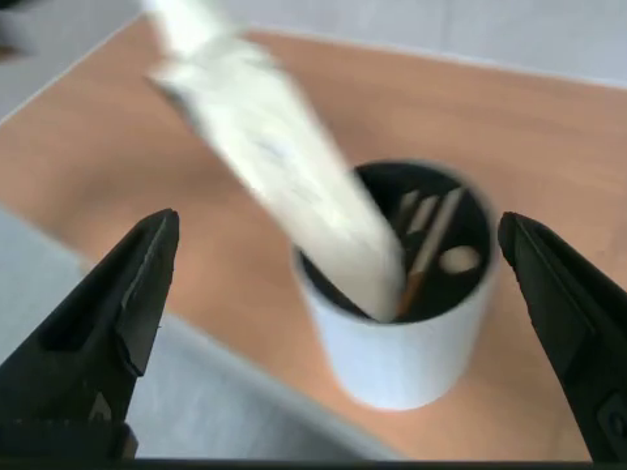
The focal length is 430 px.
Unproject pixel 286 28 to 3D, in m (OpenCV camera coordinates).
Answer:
(-0.054, -0.413, 0.841)

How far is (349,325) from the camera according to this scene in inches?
10.98

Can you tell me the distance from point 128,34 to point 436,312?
1075mm

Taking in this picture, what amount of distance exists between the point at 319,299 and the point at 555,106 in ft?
1.718

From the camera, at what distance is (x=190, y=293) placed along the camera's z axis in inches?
22.01

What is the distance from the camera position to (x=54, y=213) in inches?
28.03

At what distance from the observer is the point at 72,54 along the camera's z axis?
957 mm

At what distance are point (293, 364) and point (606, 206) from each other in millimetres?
413

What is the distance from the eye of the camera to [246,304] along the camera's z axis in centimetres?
53.0

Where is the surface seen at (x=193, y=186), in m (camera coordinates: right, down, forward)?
(-0.190, -0.078, 0.674)

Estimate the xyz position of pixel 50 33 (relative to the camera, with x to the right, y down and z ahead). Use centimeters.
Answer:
(-57.2, -43.9, 90.7)

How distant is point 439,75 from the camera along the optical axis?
701 millimetres

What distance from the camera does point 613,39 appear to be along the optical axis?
56.2 centimetres

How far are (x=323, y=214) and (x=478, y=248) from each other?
128 mm

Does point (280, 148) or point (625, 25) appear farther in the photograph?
point (625, 25)

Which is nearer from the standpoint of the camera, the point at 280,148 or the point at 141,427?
the point at 280,148

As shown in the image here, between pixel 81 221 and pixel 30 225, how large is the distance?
105 millimetres

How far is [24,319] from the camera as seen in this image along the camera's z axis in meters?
1.090

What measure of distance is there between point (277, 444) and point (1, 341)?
2.549 ft

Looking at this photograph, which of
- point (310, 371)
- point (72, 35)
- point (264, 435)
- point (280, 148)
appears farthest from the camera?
point (264, 435)

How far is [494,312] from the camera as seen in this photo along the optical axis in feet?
1.508

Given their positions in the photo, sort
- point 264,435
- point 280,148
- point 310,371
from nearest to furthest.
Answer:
point 280,148 < point 310,371 < point 264,435

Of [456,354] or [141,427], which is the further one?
[141,427]
